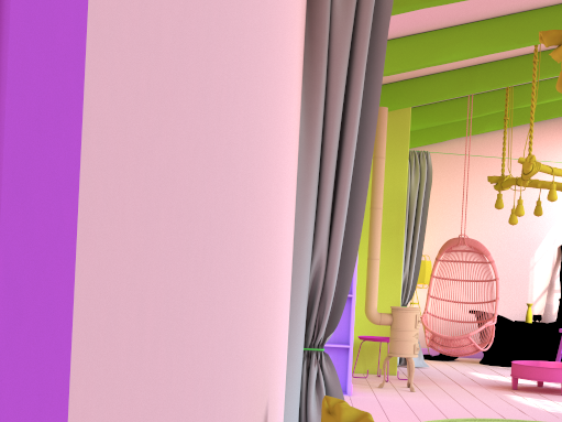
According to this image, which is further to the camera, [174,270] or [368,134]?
[368,134]

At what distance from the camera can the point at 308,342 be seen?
4.42m

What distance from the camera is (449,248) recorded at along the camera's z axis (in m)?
10.8

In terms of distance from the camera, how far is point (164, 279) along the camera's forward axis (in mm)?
517

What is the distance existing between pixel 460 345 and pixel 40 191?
10.3m

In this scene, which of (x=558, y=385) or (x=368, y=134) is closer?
(x=368, y=134)

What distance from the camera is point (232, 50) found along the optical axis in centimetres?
86

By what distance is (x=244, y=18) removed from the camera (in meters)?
0.98

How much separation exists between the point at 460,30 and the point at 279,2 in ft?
22.3

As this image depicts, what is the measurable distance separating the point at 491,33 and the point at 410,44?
0.68 m

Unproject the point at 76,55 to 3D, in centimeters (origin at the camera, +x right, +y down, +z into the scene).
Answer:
(-6, -4, 28)

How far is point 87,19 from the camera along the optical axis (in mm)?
297

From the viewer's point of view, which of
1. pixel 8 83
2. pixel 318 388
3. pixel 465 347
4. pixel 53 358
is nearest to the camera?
pixel 8 83

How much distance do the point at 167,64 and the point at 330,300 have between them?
3934 millimetres

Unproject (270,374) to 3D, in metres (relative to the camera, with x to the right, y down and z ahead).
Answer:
(-0.03, 0.37, 2.20)

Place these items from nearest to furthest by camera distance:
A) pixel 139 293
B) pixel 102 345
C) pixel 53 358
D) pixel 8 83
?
pixel 8 83 < pixel 53 358 < pixel 102 345 < pixel 139 293

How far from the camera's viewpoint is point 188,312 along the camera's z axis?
63 cm

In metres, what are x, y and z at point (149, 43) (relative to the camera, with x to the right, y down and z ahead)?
(-0.06, -0.07, 0.44)

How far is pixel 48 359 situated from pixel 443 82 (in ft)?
33.8

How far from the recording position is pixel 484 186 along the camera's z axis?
14.4m

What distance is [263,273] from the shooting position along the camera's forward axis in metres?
1.64

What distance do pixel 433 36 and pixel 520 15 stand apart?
0.75 meters

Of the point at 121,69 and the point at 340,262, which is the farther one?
the point at 340,262
